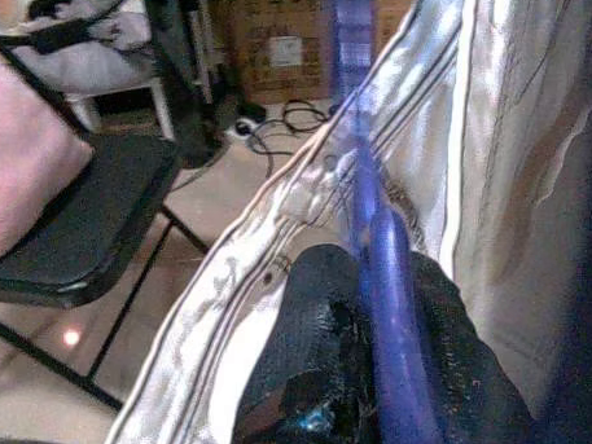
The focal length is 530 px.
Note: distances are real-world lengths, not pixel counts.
distance the spot at (27, 130) to the spot at (284, 348) - 81.1 cm
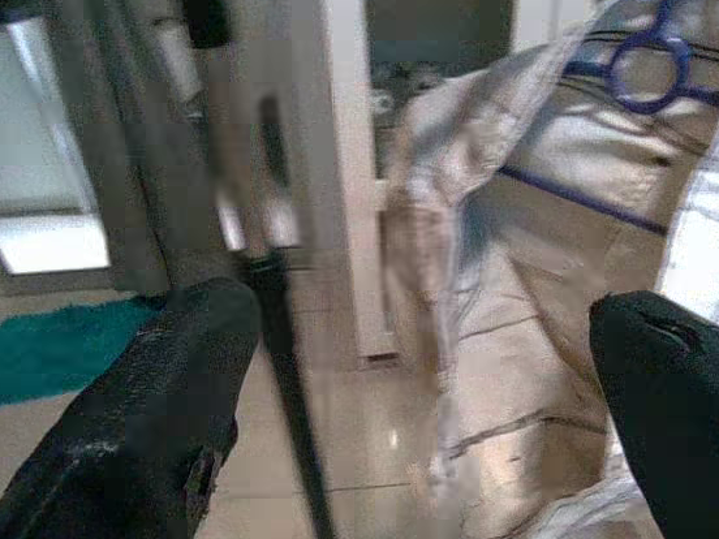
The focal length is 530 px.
distance the spot at (679, 375) to the spot at (637, 112) - 25.0 cm
